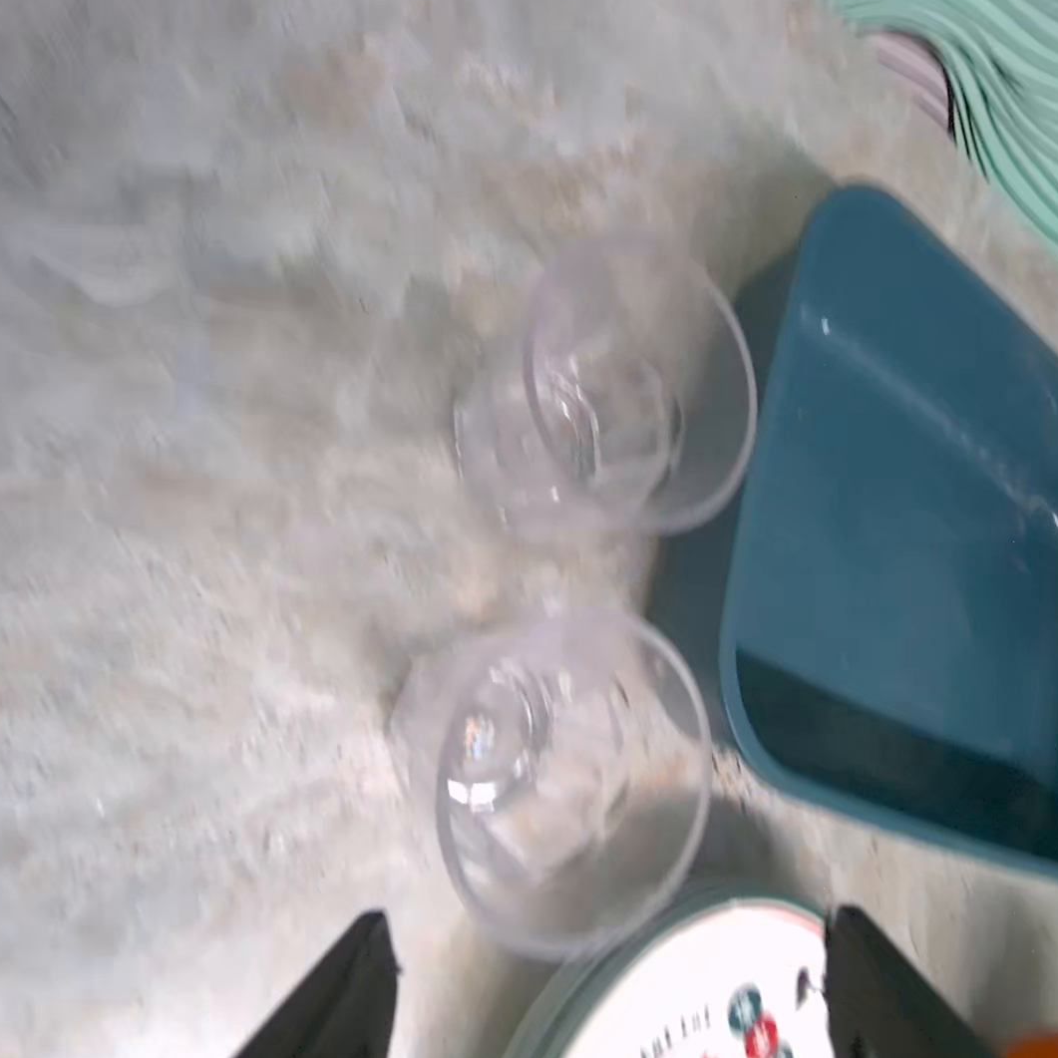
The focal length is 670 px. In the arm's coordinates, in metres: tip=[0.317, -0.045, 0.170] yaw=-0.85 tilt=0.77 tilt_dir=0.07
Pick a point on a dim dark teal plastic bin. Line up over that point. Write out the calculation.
Dim dark teal plastic bin: at (919, 606)
Where the gripper would land: (362, 759)
Error right in the image ~ 0.306 m
Error up in the image ~ 0.056 m
Image right, in the arm's axes = (cos(yaw), sin(yaw)) = (cos(-0.85), sin(-0.85)) = (0.660, -0.751)
Image up, in the arm's axes = (-sin(yaw), cos(yaw)) = (0.751, 0.660)
Move = error right * image right + error up * image up = 0.306 * (0.660, -0.751) + 0.056 * (0.751, 0.660) = (0.244, -0.193) m
New position = tip + move = (0.317, -0.045) + (0.244, -0.193) = (0.561, -0.238) m
Length of the move = sqrt(0.244**2 + (-0.193)**2) = 0.311 m
Already lined up (within 0.02 m)? 0.311 >= 0.02, so no
